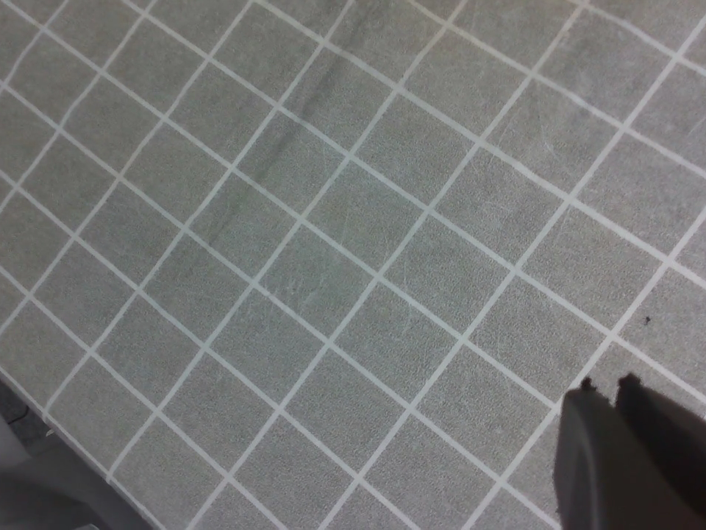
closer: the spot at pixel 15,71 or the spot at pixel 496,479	the spot at pixel 496,479
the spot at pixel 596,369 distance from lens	28.8 centimetres
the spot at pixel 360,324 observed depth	31.5 centimetres
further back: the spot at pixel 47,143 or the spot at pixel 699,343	the spot at pixel 47,143
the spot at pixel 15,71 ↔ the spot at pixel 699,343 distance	38.3 centimetres
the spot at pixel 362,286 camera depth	31.7 centimetres
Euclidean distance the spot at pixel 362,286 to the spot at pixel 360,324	1.8 centimetres
